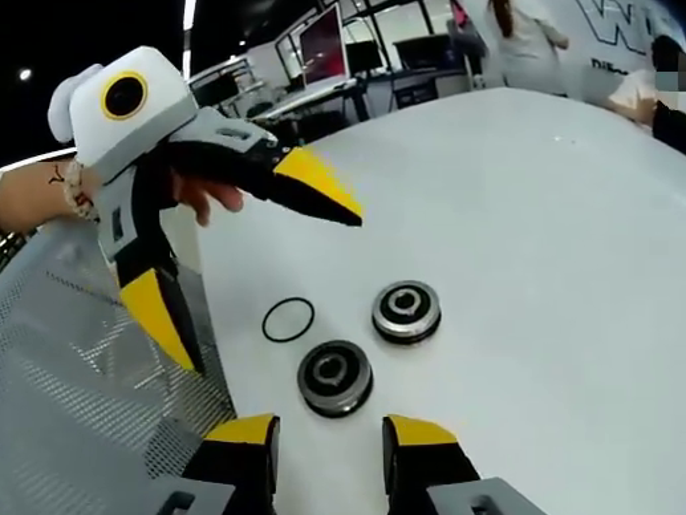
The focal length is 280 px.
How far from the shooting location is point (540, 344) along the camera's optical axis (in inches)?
5.26

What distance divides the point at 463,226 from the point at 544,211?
0.305ft

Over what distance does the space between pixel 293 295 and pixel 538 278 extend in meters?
0.194

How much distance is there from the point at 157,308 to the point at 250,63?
238.93 inches

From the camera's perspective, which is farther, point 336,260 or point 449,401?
point 336,260

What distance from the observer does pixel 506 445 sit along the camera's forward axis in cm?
9.9

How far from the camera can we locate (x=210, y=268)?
30.5cm

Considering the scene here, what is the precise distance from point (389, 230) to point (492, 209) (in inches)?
4.23

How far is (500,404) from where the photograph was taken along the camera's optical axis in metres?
0.117

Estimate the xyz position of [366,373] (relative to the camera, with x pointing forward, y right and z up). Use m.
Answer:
(0.139, 0.013, -0.061)

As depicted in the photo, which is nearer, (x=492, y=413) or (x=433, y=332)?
(x=492, y=413)

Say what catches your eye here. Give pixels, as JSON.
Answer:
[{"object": "loose black rubber ring", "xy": [288, 317]}]

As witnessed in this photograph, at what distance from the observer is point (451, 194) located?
28.4 centimetres

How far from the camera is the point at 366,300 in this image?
20.3 cm

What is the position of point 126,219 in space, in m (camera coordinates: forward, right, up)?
(0.114, -0.111, 0.022)

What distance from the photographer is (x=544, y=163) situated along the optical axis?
0.971 ft

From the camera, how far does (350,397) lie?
130 millimetres

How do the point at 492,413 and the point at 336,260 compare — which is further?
the point at 336,260
